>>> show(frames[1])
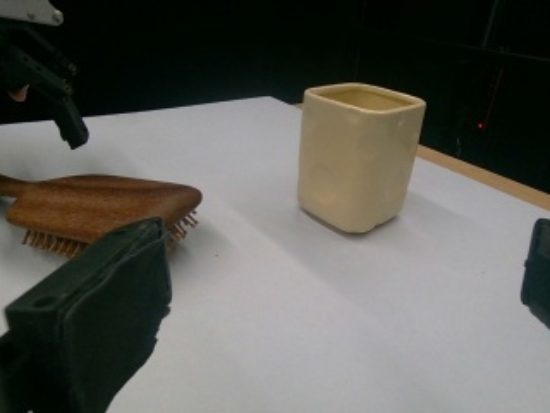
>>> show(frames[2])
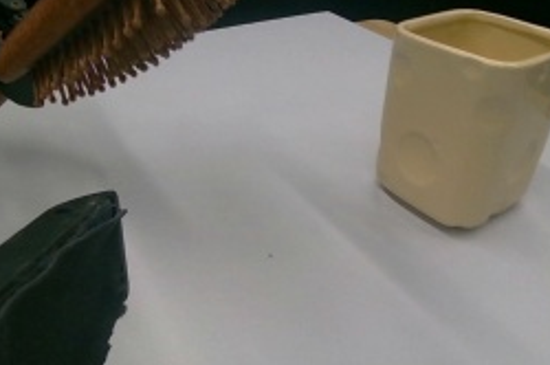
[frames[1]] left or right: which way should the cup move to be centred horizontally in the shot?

left

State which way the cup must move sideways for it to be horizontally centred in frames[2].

left

